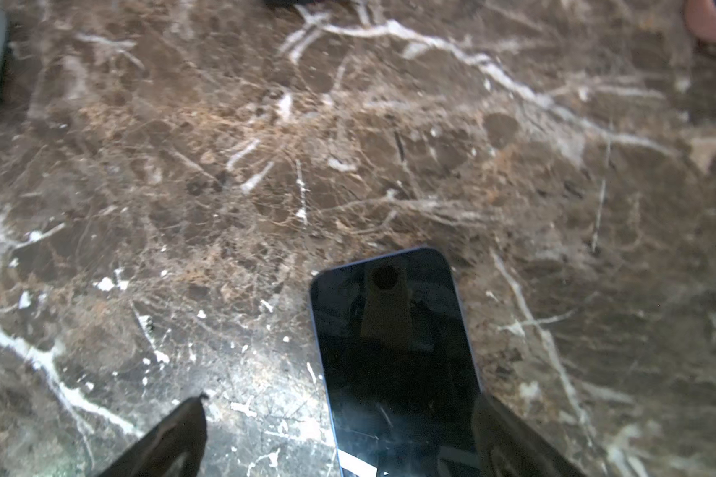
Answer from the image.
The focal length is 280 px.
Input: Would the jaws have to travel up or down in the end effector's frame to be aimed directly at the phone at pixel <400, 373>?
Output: down
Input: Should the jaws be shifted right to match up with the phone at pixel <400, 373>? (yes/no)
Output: yes
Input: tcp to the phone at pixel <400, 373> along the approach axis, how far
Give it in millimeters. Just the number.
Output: 37
